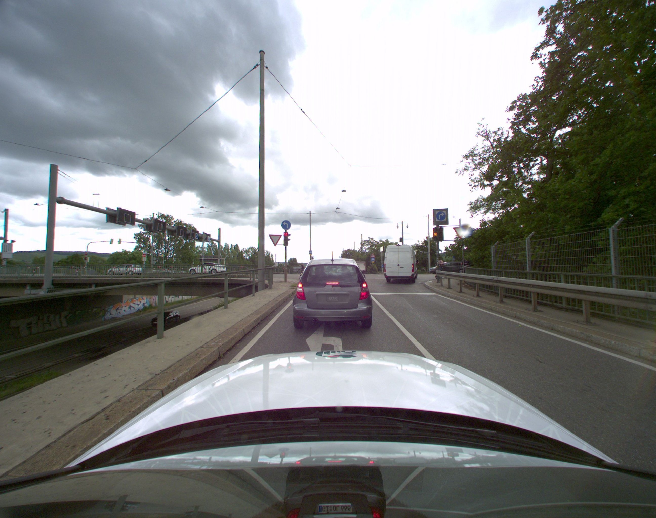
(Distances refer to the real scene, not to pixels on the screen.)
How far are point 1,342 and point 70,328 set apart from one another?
6661mm

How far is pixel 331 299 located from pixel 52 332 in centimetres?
4224

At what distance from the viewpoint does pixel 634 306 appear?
14.0 ft

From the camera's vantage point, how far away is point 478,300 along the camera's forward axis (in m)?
8.29

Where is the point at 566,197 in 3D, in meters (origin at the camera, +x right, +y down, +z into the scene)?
(9.56, -2.43, 10.03)

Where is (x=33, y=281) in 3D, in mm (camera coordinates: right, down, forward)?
(-20462, 1592, 16795)

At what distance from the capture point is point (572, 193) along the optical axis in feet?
29.7

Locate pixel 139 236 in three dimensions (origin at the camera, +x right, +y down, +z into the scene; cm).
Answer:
(-5517, -581, 7020)

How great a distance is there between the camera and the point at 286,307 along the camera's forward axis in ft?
25.7

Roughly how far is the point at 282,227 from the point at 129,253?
2579 inches

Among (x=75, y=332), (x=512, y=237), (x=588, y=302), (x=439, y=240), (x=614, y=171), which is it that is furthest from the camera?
(x=439, y=240)

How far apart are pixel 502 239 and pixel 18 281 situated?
3155cm

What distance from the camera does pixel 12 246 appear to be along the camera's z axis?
129 feet

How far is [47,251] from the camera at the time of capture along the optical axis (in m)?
16.5

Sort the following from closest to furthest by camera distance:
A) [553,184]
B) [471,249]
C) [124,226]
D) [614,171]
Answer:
[614,171] < [553,184] < [471,249] < [124,226]

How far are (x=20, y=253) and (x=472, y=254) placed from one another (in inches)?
2521

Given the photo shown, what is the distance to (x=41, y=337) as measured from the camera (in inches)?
1090

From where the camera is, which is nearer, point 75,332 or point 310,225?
point 75,332

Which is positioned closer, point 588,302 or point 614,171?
point 588,302

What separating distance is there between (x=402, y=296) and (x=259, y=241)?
275 inches

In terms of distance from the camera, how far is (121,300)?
129 ft

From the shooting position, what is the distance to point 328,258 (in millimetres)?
6280

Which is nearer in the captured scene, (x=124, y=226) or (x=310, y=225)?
(x=124, y=226)
